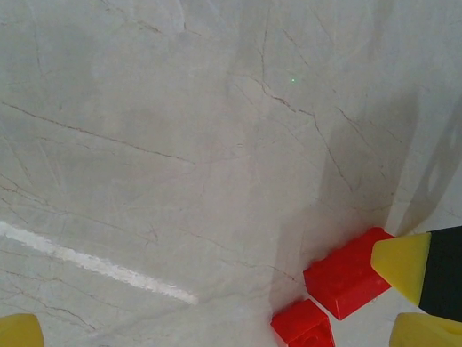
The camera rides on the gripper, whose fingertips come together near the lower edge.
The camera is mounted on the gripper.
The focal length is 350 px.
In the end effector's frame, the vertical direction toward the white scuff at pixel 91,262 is down.
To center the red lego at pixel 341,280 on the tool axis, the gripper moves 8 centimetres to the right and 6 centimetres down.
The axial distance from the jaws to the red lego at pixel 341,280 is 10 centimetres.
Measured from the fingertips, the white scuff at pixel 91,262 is 9 centimetres away.
